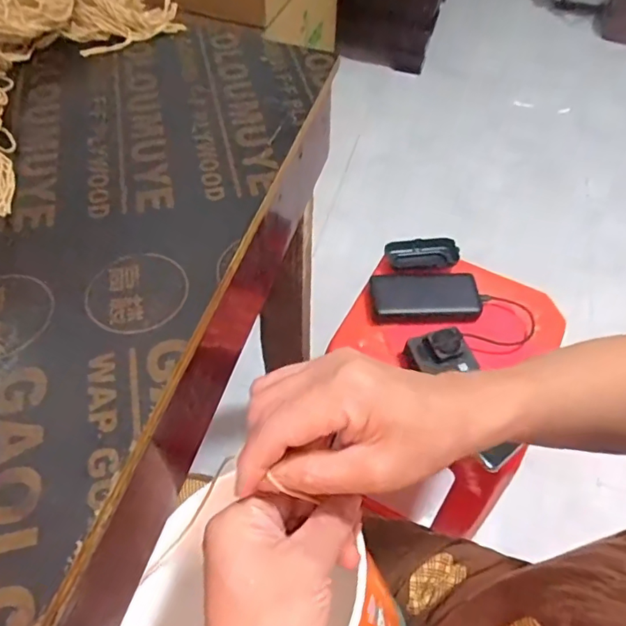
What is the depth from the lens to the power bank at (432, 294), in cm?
74.0
